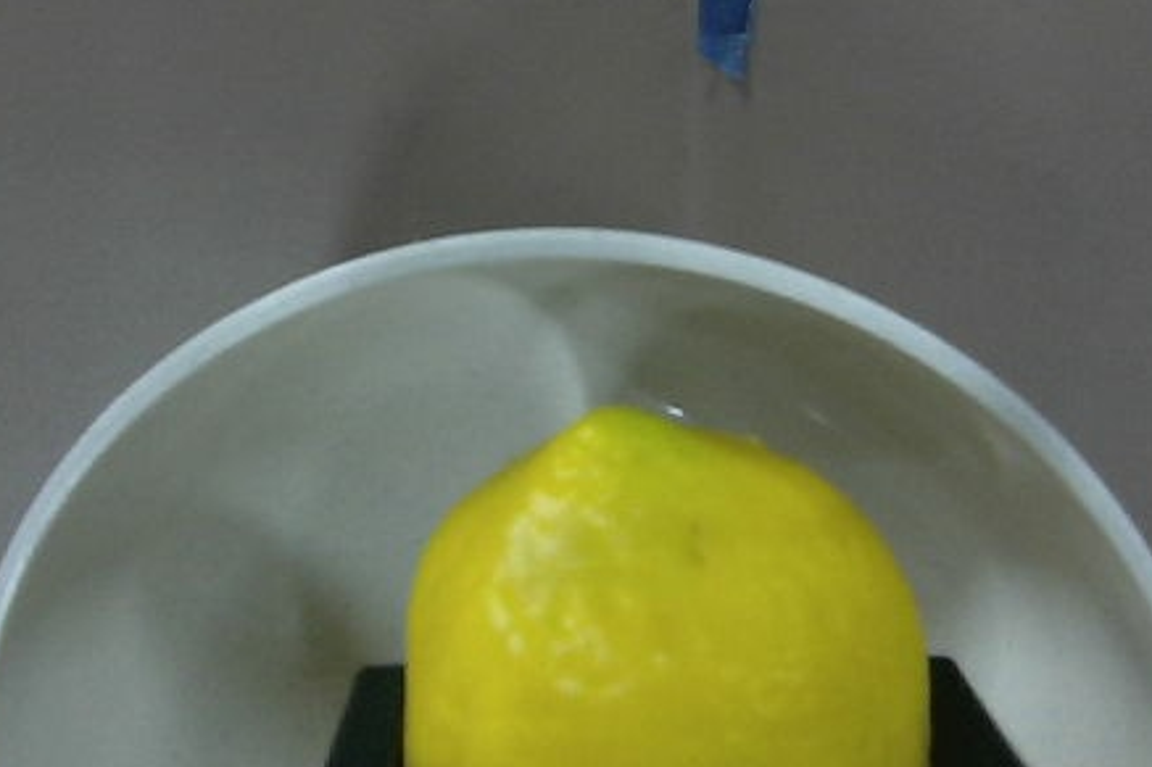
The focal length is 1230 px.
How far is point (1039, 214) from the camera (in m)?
0.20
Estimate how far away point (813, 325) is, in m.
0.18
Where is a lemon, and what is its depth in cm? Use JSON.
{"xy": [662, 662], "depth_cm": 12.0}
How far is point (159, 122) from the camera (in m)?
0.21
